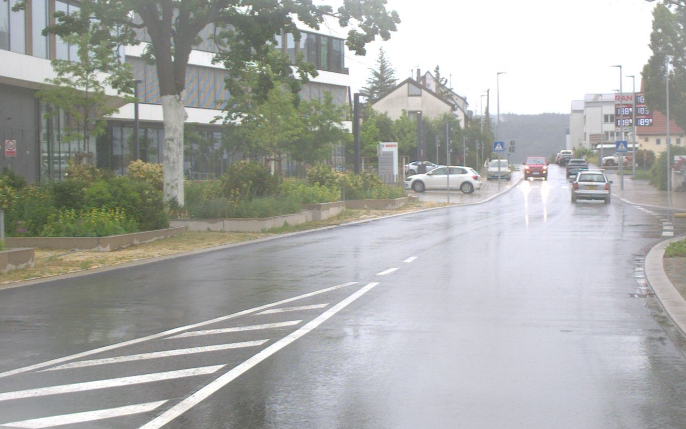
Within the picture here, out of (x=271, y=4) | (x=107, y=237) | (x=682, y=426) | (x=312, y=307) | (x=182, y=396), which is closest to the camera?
(x=682, y=426)

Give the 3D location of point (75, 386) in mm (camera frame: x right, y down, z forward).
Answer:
(-1810, 1158, 10512)

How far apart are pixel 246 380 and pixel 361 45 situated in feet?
102

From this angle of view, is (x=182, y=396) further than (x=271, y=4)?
No

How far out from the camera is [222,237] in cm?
2981

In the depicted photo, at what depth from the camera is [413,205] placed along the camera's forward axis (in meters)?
52.5

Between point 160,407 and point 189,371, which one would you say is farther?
point 189,371

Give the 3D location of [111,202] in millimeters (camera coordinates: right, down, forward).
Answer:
(-4642, -232, 31118)

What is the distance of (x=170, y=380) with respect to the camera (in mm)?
10731

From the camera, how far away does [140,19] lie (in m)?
41.8

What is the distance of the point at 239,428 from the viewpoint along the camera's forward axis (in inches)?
351

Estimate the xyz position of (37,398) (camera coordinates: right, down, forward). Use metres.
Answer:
(-1.92, 1.15, 9.76)

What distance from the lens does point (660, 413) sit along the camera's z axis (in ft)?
38.3

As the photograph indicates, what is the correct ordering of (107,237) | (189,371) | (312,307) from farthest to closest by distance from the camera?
(107,237) → (312,307) → (189,371)

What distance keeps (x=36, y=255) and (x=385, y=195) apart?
1287 inches

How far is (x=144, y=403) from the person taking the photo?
9.83m

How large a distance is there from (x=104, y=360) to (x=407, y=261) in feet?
40.9

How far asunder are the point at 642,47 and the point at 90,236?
56.3 feet

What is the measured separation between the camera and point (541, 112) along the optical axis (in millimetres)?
11983

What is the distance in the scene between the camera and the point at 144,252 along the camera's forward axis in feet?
83.2

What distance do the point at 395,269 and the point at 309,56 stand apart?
68.1 ft

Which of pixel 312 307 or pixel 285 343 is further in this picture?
pixel 312 307

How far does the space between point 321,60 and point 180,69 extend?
505cm
